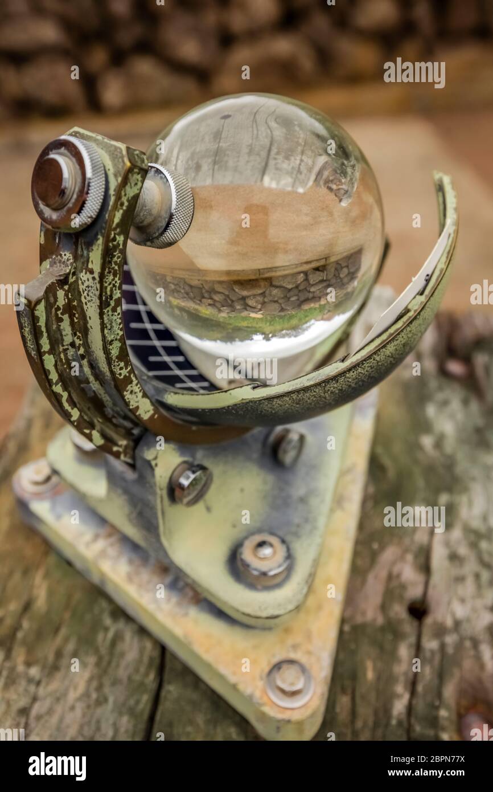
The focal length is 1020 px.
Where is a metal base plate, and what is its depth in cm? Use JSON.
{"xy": [203, 619], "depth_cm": 42.5}
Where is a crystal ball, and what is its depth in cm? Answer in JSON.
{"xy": [264, 233], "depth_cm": 36.6}
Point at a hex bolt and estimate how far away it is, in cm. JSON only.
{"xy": [263, 559], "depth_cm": 42.0}
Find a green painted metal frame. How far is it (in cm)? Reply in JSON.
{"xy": [103, 355], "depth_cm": 35.8}
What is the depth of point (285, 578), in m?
0.422
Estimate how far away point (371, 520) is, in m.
0.490
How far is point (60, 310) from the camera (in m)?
0.351
